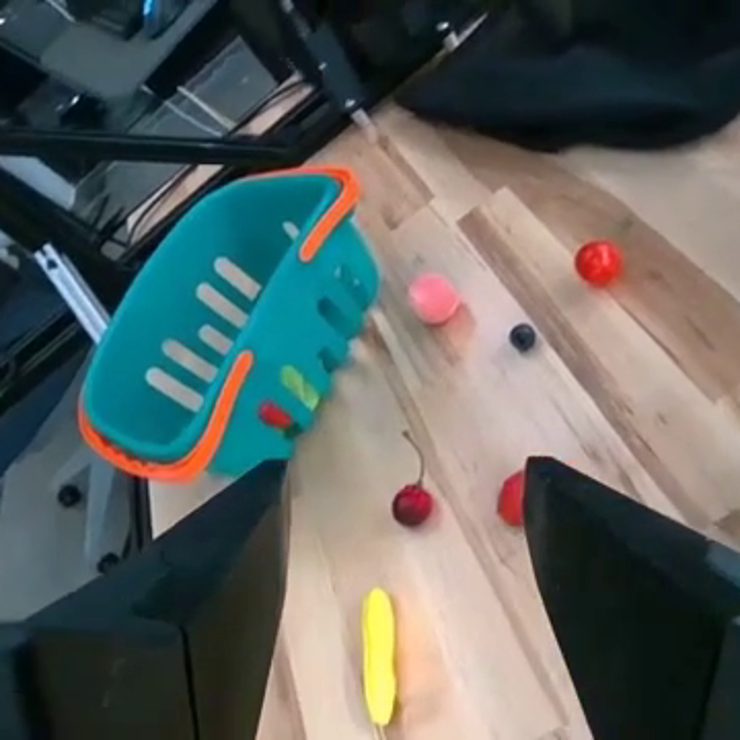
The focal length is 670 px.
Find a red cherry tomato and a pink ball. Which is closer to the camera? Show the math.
Red cherry tomato: at (597, 255), depth: about 38.0 cm
Pink ball: at (432, 297), depth: about 43.6 cm
Compare the depths: 38.0 < 43.6
Answer: red cherry tomato
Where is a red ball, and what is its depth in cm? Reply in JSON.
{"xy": [414, 504], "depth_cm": 37.1}
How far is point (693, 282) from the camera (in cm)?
35.8
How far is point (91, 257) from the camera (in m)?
0.673
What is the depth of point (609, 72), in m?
0.443
